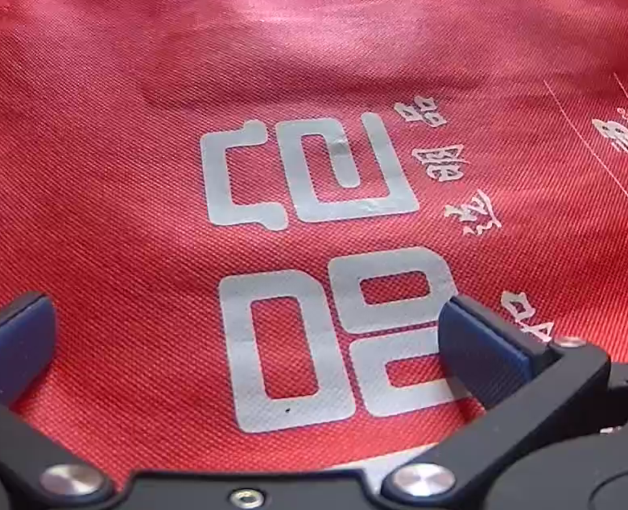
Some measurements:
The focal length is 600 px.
Query: Depth estimate for the point at (33, 453), please. Answer in cm. No need to be exact.
Result: 7 cm
Query: How far is the red shopping bag seen at (328, 121) from the point at (548, 19), in cm? No need to be exact.
Result: 14 cm
Query: Along the optical axis, what's the offset from the red shopping bag seen at (328, 121) to the point at (548, 19), in cm? No need to be exact.
Result: 5 cm
Query: If I drew a straight line from the point at (94, 300) to the point at (140, 457), how long would it be, in cm? No need to be exact.
Result: 5 cm
Query: What's the z-distance of the point at (428, 154) from the camera, in cm? No need to be exact.
Result: 21 cm
